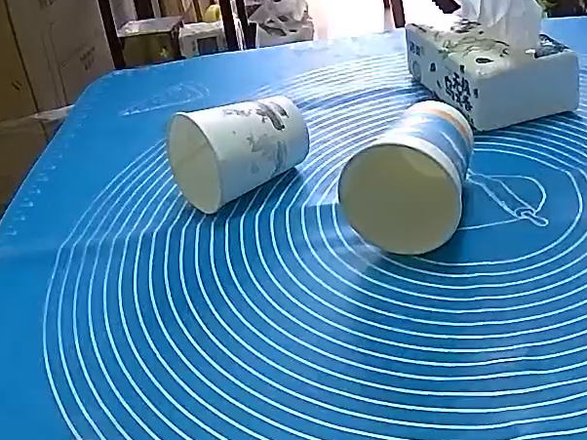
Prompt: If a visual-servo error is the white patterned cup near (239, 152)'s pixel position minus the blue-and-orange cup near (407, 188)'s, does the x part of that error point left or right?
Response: left

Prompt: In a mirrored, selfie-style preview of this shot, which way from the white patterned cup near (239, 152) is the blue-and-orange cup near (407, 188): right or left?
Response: left

